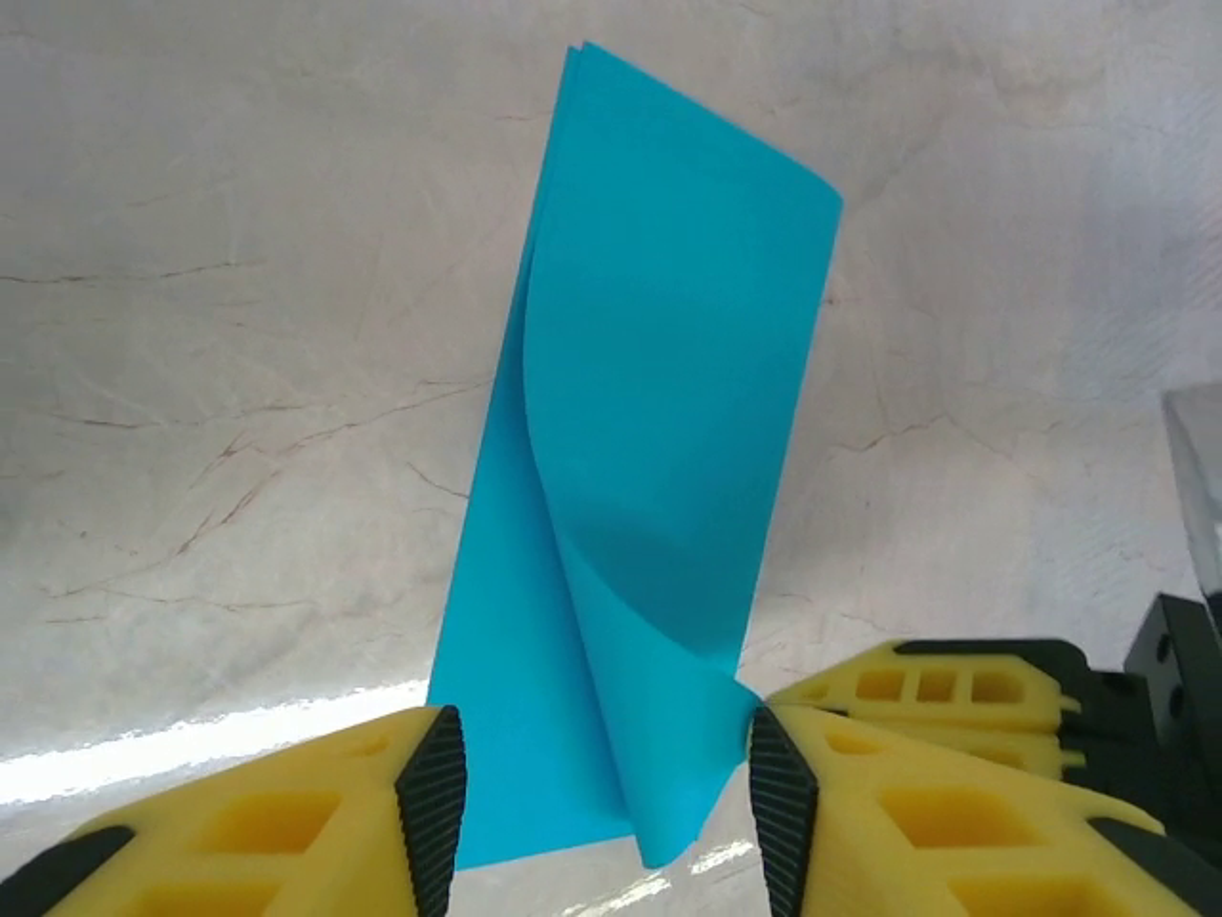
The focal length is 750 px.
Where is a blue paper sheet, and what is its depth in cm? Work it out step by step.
Position in the image: (676, 256)
Edge pixels: (561, 846), (715, 117)
Size in pixels = sqrt((715 - 561)^2 + (846 - 117)^2) = 745 px
Real size ≈ 19.3 cm
Depth = focal length * real size / size in pixels = 750 * 19.3 / 745 = 19.4 cm
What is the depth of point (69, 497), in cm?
12.1
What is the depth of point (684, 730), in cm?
16.4
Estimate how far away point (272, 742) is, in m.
0.147
